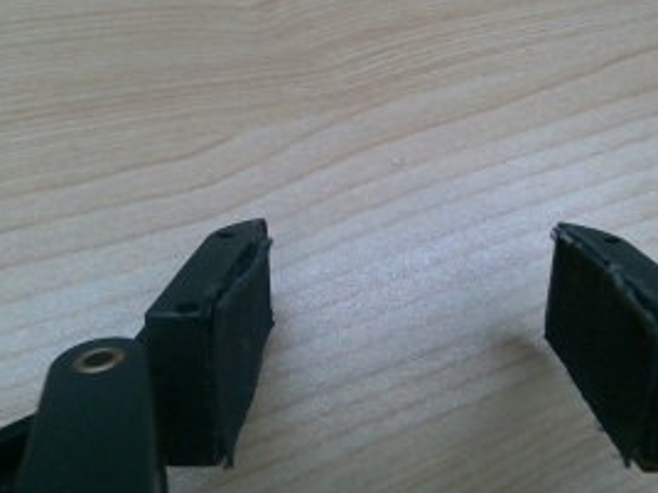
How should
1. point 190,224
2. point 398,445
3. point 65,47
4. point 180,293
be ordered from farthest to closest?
point 65,47
point 190,224
point 398,445
point 180,293

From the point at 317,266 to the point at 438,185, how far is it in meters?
0.036

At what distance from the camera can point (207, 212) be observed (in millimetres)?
120

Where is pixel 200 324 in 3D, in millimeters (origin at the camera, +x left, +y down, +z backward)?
(15, 9, -65)

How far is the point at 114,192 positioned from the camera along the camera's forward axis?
12.1 cm

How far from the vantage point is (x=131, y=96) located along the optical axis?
136mm

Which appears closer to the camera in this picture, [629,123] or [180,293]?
[180,293]

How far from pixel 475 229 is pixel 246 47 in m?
0.081

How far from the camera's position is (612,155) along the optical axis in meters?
0.132

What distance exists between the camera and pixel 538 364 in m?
0.105

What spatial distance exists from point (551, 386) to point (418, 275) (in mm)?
34

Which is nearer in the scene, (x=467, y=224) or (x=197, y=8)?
(x=467, y=224)

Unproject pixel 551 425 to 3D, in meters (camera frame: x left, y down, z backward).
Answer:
(-0.042, 0.034, -0.099)

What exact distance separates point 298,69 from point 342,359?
3.18 inches

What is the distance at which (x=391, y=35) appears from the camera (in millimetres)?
152

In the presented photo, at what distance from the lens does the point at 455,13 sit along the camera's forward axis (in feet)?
0.518

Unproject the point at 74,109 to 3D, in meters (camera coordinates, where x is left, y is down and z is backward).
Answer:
(0.063, -0.034, -0.133)

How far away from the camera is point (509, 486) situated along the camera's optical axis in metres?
0.094

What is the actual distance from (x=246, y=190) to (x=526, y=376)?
72 millimetres

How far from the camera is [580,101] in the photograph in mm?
141

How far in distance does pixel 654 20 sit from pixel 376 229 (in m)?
0.123

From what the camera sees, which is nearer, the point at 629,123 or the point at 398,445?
the point at 398,445

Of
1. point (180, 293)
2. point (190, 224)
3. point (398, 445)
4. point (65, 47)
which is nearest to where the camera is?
point (180, 293)
